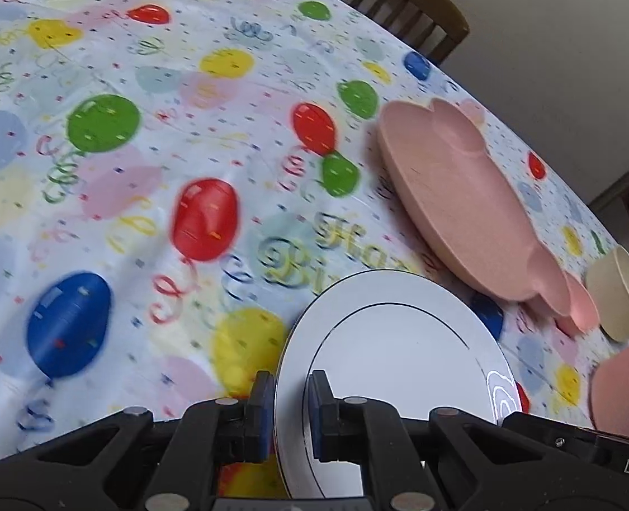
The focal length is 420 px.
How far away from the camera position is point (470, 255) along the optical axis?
0.310m

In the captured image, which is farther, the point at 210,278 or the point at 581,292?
the point at 581,292

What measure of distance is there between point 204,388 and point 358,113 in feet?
0.853

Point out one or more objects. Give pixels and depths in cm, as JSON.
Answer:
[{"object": "balloon-print birthday cloth", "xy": [71, 187], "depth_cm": 18.4}, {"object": "pink bear plate", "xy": [457, 199], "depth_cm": 34.4}, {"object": "white plate", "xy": [407, 345], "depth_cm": 19.5}]

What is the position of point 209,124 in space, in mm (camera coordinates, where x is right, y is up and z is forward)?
(-64, 82, 246)

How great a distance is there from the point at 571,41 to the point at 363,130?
3.341ft

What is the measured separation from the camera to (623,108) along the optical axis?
95.2cm

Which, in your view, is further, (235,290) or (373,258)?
(373,258)

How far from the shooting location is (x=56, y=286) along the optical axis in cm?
14.4

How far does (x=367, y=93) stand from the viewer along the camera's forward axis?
0.365m

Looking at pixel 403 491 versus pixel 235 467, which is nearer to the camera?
pixel 403 491

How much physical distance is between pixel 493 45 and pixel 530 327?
0.997 m

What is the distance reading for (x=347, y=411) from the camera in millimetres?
106

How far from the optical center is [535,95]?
1.044 m

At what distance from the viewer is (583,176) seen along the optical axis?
1160 millimetres

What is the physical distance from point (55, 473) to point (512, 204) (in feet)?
1.247

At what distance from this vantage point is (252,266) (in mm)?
208

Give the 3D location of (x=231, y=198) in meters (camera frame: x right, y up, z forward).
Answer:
(-0.043, 0.030, 0.216)
